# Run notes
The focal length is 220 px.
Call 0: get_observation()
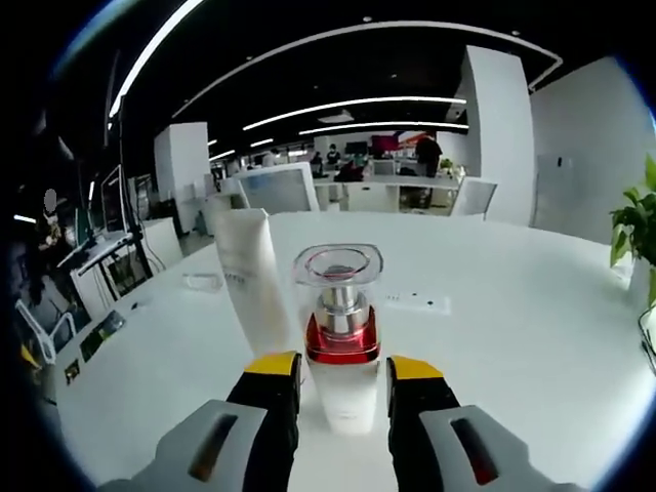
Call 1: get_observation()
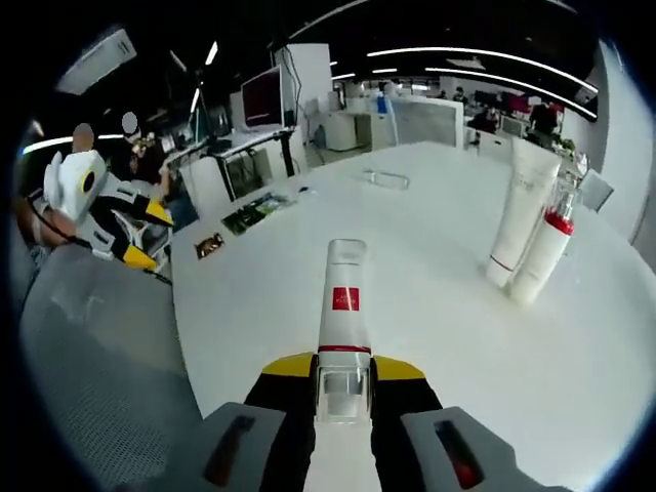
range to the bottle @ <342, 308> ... 11.6 cm.
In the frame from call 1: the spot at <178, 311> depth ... 25.1 cm.
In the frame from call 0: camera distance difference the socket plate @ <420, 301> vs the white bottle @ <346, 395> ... 21.8 cm.
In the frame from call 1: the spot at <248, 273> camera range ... 30.1 cm.
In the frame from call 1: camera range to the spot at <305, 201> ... 45.8 cm.
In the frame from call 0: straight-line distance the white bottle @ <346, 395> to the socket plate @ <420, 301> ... 24.9 cm.
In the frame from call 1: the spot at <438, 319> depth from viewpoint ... 21.8 cm.
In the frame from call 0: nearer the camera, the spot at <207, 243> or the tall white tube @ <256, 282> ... The tall white tube @ <256, 282>.
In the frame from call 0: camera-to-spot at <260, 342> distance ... 14.0 cm.
